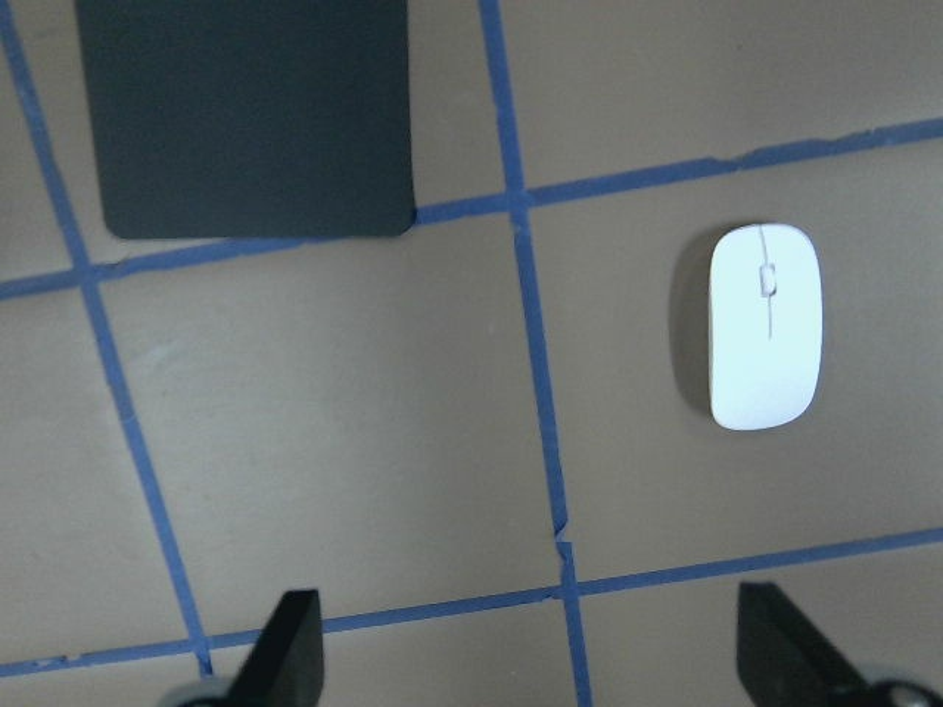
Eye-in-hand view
[request] Before grasping the mouse, what lateral and vertical alignment move is needed?
(A) right: 138 mm, then up: 47 mm
(B) left: 138 mm, then up: 47 mm
(C) right: 138 mm, then down: 47 mm
(D) left: 138 mm, then down: 47 mm
[reply] (A) right: 138 mm, then up: 47 mm
[request] How deep is the mouse relative to the fingertips, in the gripper's pointing direction?
(A) 525 mm
(B) 203 mm
(C) 327 mm
[reply] (B) 203 mm
